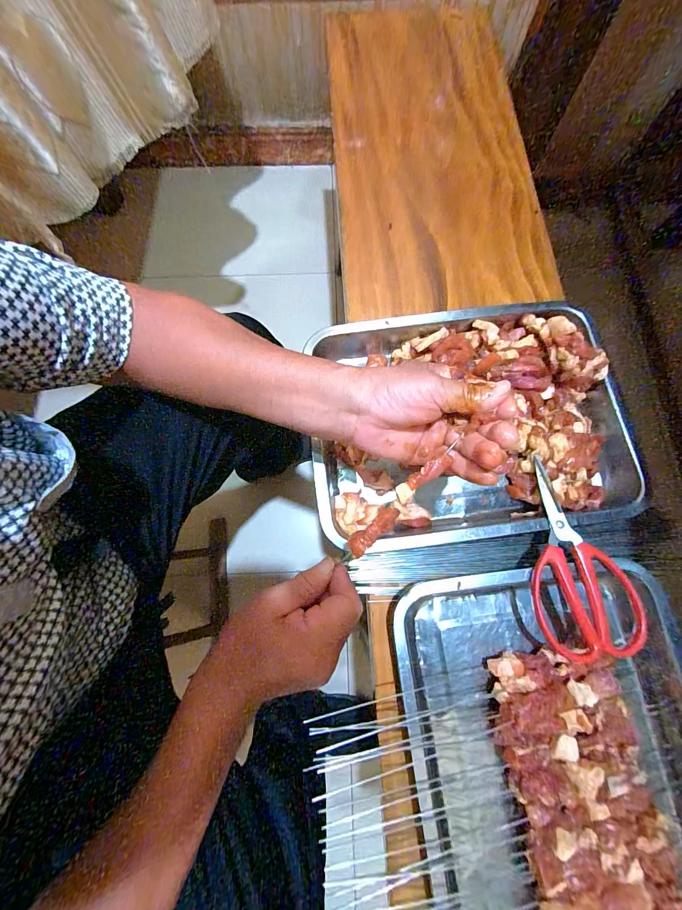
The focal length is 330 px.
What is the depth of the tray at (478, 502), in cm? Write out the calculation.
Opposite edges: (312, 445), (622, 408)
Physical span ≈ 35.4 cm
Span in pixels = √((622 - 312)² + (445 - 408)²) = 312 px
Distance = focal length · physical span / span in pixels = 330 · 35.4 / 312 = 37.4 cm
